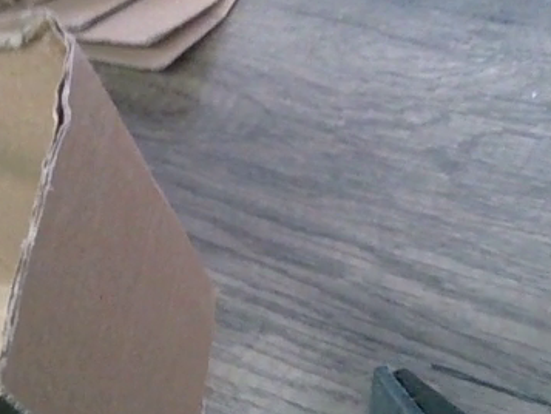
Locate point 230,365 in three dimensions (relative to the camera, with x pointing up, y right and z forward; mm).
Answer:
(-51, -15, 196)

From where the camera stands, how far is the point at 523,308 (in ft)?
0.65

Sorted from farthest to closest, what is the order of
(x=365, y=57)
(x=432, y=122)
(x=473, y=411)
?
(x=365, y=57) → (x=432, y=122) → (x=473, y=411)

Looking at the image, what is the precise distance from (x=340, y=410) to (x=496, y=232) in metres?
0.08

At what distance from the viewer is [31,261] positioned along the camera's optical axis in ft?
0.25

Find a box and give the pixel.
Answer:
(113, 305)

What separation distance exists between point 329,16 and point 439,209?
113mm

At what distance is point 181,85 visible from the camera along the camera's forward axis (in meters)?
0.27

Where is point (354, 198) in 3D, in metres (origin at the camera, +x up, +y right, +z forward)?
(0.003, 0.028, 0.226)

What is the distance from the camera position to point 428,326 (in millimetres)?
197

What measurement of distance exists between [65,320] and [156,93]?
195mm

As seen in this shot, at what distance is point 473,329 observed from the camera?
0.641 ft

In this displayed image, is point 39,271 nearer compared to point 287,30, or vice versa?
point 39,271

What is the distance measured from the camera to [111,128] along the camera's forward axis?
98mm

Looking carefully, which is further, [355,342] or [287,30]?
[287,30]

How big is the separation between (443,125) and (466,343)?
8.7 cm

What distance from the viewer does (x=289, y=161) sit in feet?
0.78

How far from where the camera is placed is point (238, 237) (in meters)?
0.22
